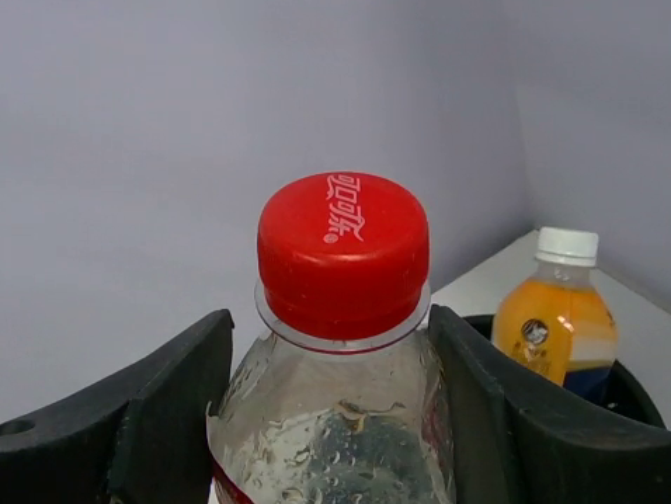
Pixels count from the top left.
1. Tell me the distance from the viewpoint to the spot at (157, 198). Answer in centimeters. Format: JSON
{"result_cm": 56.2}
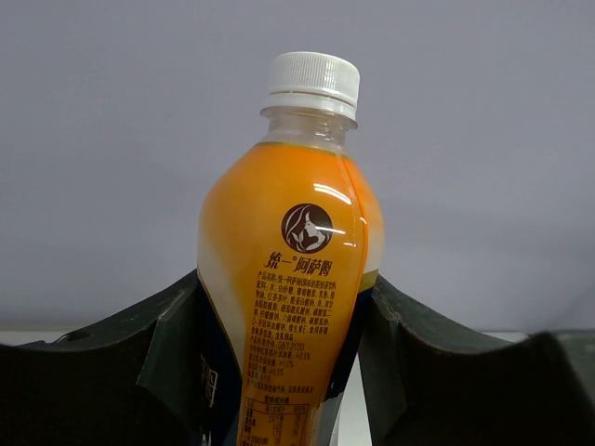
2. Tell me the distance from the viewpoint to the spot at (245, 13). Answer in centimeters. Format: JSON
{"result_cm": 33.9}
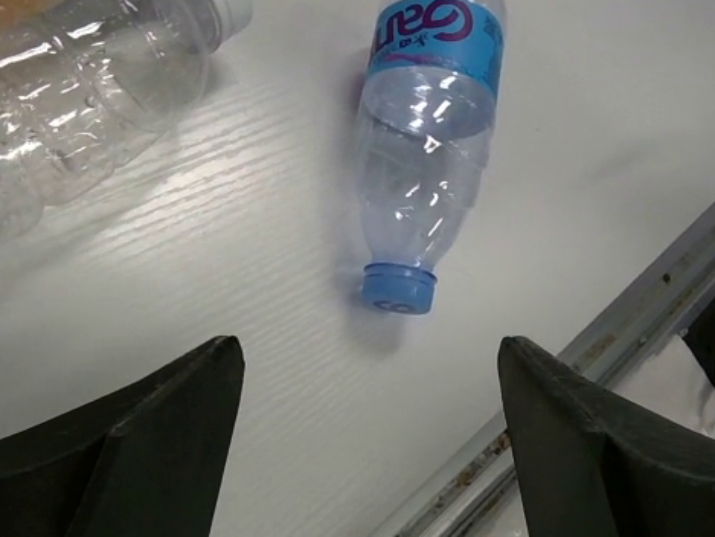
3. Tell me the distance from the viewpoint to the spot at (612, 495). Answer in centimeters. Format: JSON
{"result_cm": 7.1}
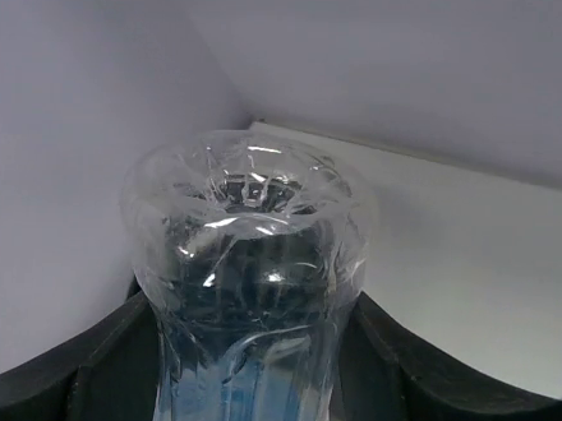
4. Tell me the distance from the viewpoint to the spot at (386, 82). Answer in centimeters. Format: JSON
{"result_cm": 63.1}
